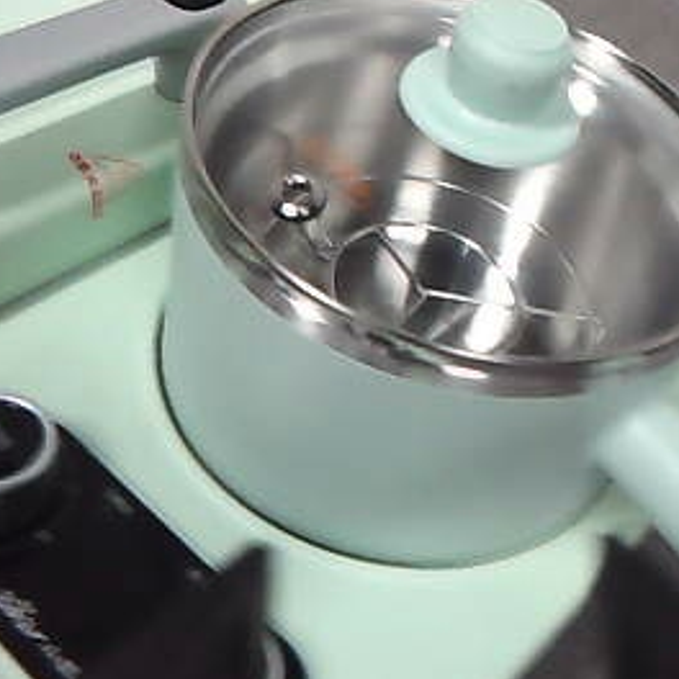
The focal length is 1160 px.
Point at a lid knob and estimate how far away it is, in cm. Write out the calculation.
Pixel: (489, 99)
Opposite edges: (444, 147), (567, 30)
Apparent span = sqrt((567 - 444)^2 + (147 - 30)^2) = 170 px
Physical span ≈ 4.3 cm
Depth = focal length * physical span / apparent span = 1160 * 4.3 / 170 = 29.3 cm
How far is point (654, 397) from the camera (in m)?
0.300
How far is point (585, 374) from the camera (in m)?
0.276
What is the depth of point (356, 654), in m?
0.305
